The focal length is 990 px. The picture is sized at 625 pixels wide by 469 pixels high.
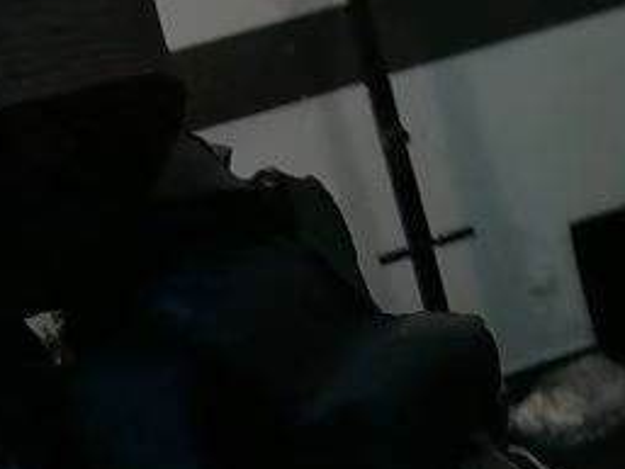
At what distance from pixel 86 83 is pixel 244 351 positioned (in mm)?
35

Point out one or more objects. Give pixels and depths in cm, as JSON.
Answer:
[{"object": "dark fabric", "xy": [115, 370], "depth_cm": 11.6}]

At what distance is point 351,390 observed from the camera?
10.1 cm

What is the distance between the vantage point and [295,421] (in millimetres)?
103

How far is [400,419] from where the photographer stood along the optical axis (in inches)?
3.87

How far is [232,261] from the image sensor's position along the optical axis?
0.402 ft

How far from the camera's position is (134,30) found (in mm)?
122

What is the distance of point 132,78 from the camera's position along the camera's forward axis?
118 mm

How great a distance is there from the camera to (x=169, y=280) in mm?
121

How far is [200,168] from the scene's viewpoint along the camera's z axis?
0.443 feet

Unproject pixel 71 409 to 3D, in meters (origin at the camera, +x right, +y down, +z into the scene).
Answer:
(-0.029, 0.021, 0.120)

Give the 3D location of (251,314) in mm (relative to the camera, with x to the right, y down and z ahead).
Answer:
(-7, 9, 114)
